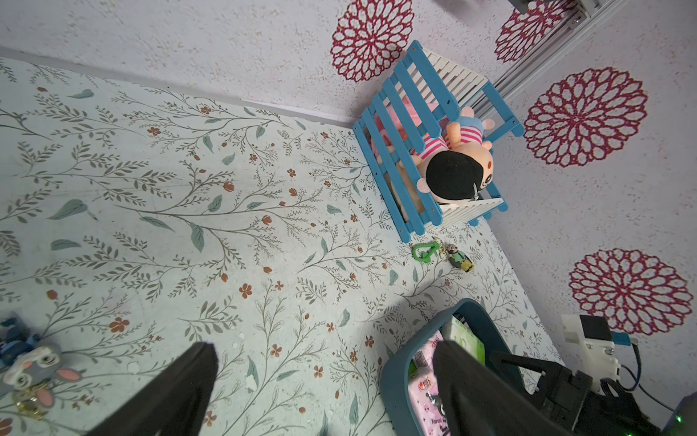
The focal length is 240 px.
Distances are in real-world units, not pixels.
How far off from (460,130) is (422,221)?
232 mm

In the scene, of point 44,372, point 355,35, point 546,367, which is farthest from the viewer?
point 355,35

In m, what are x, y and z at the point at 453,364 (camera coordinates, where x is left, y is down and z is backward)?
(-0.041, 0.047, -0.082)

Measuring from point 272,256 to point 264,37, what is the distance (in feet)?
1.17

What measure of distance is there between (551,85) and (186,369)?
88.0 centimetres

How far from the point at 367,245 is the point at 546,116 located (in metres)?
0.59

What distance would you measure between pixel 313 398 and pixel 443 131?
55.3 cm

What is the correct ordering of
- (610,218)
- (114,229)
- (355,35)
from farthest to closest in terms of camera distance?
1. (610,218)
2. (355,35)
3. (114,229)

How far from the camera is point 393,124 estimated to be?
510 mm

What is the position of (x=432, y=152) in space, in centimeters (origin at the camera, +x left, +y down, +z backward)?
(-19.8, -11.7, -47.8)

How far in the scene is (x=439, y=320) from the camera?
1.249 ft

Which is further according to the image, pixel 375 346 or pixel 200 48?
pixel 200 48

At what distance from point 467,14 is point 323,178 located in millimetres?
433

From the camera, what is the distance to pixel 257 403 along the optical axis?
0.27 metres

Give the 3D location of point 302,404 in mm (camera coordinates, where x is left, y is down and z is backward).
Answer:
(35, 214, -294)

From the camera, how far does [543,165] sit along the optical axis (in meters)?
0.63

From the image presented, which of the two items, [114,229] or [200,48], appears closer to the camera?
[114,229]

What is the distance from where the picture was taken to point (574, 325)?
1.108 feet

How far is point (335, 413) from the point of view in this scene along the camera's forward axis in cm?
30.6

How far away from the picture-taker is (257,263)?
34.7 cm

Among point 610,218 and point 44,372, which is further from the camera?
point 610,218

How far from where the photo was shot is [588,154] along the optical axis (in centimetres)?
56.4

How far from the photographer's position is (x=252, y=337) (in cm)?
30.1
